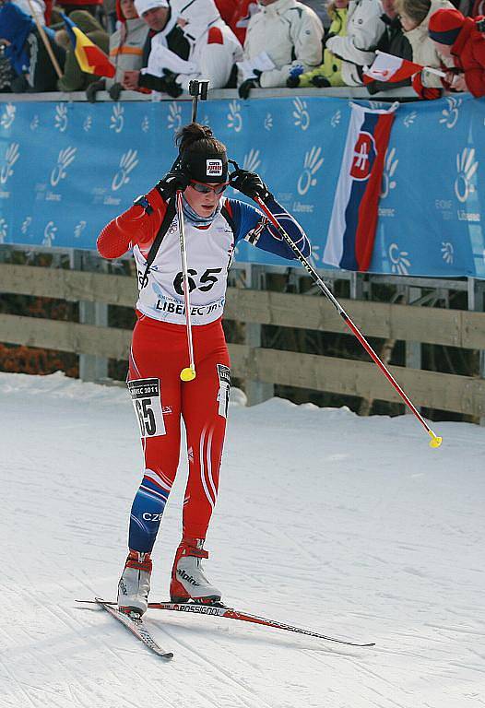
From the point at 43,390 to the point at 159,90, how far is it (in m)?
3.24

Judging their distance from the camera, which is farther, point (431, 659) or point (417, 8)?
point (417, 8)

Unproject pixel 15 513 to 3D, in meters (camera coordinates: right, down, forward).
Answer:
(-1.14, 0.80, 12.80)

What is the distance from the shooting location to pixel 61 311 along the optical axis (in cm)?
2570

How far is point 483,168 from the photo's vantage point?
593 inches

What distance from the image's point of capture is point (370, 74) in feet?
53.5

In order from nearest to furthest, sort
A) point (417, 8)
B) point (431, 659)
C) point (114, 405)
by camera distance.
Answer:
point (431, 659) < point (417, 8) < point (114, 405)

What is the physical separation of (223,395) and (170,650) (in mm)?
1256

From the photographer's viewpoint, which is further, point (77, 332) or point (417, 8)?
point (77, 332)

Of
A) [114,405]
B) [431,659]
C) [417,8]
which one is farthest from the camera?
[114,405]

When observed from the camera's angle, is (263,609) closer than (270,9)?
Yes

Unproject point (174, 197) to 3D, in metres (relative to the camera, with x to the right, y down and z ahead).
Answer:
(-0.25, -0.57, 9.33)

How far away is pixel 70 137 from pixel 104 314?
1679 mm

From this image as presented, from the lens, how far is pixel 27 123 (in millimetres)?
22266

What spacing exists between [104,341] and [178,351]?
39.3 ft

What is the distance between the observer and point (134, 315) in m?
23.0

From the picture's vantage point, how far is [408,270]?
1622 centimetres

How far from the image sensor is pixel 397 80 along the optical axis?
52.7 ft

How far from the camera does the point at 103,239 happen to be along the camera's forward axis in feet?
30.7

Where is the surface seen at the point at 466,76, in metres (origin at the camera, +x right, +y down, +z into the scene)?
(1.31, -1.63, 15.03)

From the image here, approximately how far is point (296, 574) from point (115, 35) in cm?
1071

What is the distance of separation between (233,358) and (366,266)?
2.69 meters

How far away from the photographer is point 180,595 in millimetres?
9656
